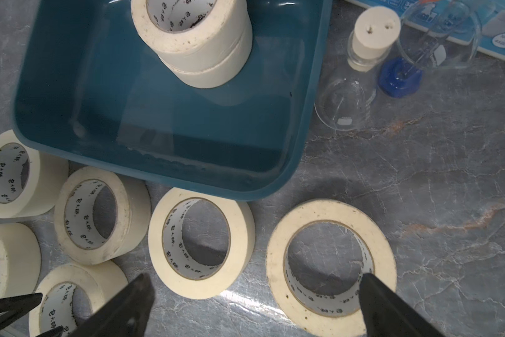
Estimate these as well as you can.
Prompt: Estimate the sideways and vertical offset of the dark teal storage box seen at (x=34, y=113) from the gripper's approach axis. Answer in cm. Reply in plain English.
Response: Move 28.6 cm to the left and 2.3 cm up.

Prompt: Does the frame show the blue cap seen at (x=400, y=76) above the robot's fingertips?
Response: Yes.

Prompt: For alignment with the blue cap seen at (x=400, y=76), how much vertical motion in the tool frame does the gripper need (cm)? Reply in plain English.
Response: Go 6.8 cm up.

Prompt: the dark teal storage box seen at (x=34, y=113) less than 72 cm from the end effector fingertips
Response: Yes.

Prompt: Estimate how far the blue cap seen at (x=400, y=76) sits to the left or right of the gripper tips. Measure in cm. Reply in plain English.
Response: Just about 15.2 cm to the right.

